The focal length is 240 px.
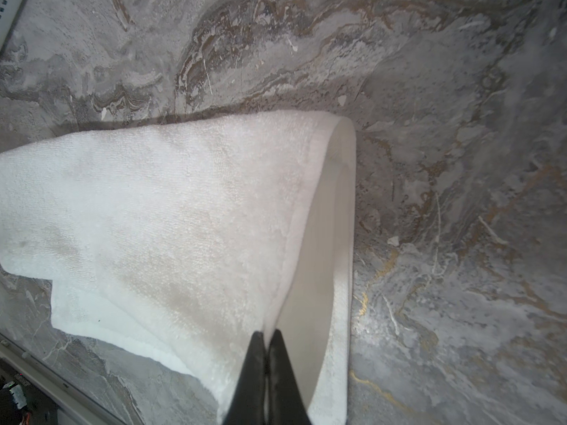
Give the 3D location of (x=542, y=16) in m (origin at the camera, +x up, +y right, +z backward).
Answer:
(0.083, 0.117, -0.115)

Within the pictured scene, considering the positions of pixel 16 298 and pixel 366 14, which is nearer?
pixel 366 14

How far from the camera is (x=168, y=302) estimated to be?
0.534ft

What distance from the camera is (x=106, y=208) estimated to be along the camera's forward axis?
0.193 m

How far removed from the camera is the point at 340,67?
14.7 cm

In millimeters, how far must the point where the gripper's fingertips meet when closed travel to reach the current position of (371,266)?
87

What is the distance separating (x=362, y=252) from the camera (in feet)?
0.505

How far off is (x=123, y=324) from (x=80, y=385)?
17.1 cm

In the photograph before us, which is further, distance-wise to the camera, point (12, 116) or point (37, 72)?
point (12, 116)

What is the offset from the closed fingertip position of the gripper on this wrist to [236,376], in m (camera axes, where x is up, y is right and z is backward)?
(-0.047, -0.021, -0.053)

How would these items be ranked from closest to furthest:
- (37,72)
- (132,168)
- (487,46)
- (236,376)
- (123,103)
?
(487,46) < (236,376) < (132,168) < (123,103) < (37,72)

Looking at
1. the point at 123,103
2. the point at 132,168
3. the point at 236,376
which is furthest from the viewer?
the point at 123,103

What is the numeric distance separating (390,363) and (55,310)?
0.361 metres

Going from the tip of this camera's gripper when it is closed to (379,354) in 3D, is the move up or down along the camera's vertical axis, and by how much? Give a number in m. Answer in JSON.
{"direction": "down", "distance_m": 0.035}

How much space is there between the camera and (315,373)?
133 millimetres

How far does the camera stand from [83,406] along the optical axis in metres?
0.302

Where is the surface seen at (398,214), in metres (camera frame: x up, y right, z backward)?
(-0.001, 0.067, -0.145)

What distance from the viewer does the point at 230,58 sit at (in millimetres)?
173

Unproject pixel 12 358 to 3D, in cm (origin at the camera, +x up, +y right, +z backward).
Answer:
(-23.9, -47.1, -38.1)

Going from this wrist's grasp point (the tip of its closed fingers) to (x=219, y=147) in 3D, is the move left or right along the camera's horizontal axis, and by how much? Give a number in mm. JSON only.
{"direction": "left", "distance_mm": 32}

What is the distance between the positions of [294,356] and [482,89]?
15.9 cm

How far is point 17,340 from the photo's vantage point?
14.35 inches

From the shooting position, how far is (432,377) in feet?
0.484

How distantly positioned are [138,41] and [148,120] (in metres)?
0.066

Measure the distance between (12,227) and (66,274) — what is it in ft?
0.303

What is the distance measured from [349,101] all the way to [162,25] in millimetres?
172

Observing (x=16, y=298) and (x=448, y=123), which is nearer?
(x=448, y=123)
